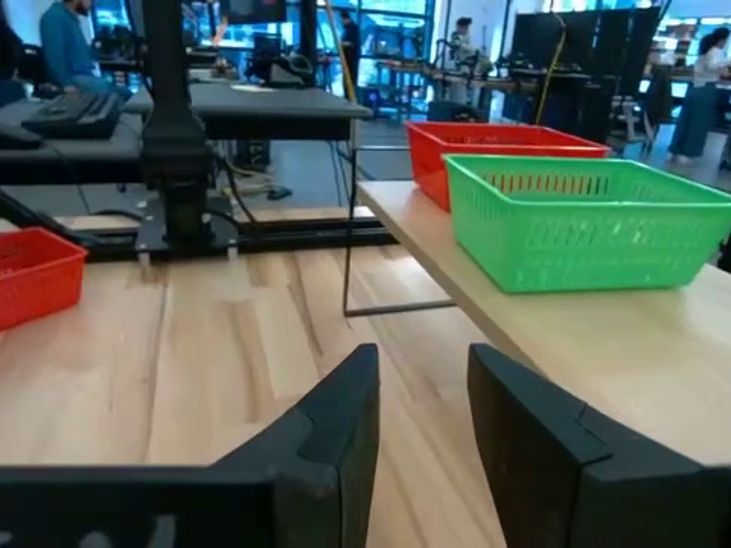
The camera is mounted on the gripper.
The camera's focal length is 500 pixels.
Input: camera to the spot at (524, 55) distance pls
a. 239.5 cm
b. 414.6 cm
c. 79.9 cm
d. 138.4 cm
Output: b
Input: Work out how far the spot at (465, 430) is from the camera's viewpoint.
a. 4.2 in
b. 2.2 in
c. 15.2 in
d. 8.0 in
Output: c
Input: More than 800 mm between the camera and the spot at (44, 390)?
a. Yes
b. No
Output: b
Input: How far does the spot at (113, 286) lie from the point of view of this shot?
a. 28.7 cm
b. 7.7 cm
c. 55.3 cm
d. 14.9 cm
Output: c
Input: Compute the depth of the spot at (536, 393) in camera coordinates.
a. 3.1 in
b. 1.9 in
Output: a
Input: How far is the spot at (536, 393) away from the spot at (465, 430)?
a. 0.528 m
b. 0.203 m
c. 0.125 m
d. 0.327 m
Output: d
